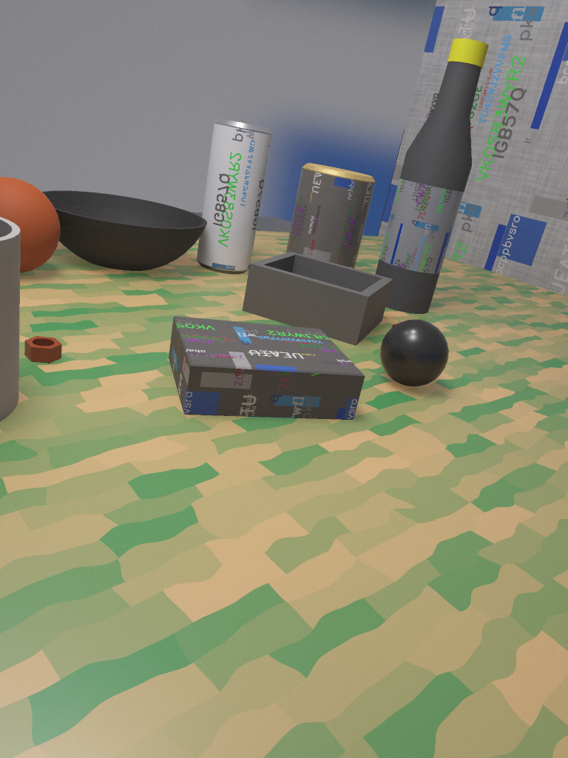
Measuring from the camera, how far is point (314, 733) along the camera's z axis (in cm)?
14.3

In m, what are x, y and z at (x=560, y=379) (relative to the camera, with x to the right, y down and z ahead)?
(0.215, 0.000, 0.449)

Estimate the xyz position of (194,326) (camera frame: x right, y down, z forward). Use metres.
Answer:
(-0.049, -0.029, 0.318)

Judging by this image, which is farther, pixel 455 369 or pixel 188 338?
pixel 455 369

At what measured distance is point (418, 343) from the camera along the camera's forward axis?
34.8 cm

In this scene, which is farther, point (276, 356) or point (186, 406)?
point (276, 356)

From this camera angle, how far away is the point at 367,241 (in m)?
0.923

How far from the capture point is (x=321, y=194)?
0.549 meters

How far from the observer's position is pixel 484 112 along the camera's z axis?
0.858 m

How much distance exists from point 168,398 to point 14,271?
96 mm

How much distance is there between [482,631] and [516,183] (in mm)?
797

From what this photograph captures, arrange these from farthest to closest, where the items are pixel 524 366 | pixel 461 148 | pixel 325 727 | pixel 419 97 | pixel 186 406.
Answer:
pixel 419 97 > pixel 461 148 > pixel 524 366 > pixel 186 406 > pixel 325 727

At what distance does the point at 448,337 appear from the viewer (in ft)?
1.629

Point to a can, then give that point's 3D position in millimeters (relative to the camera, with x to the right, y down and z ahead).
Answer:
(233,195), at (-46, -166, 523)

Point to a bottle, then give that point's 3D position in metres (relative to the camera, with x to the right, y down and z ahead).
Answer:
(432, 186), at (0.130, -0.169, 0.505)

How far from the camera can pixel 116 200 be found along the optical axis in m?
0.566

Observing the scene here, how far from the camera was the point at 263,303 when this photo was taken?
0.446m

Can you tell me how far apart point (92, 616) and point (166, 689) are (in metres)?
0.031

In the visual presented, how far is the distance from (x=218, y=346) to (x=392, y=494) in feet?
0.379
